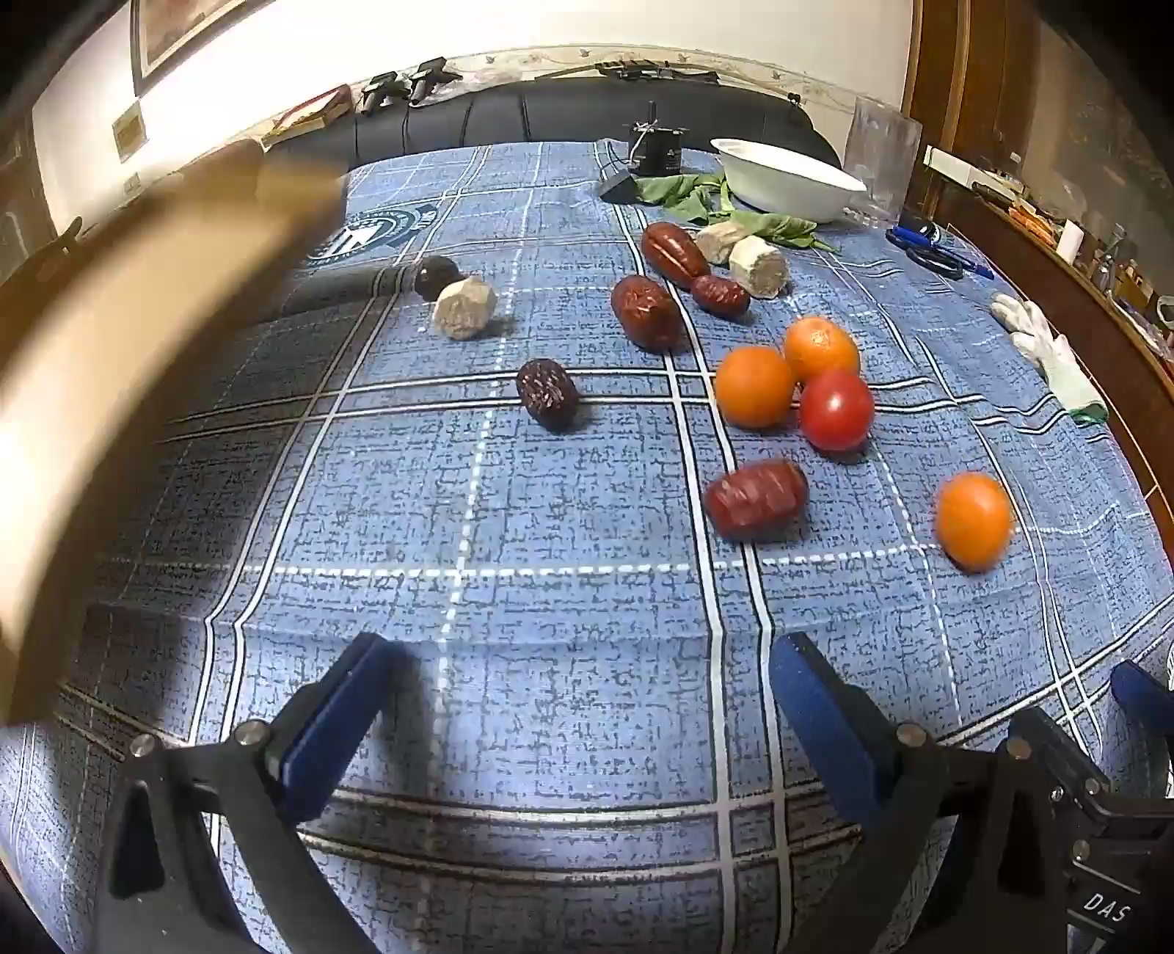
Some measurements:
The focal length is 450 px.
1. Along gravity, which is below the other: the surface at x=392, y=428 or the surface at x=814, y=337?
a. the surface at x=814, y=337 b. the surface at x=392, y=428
b
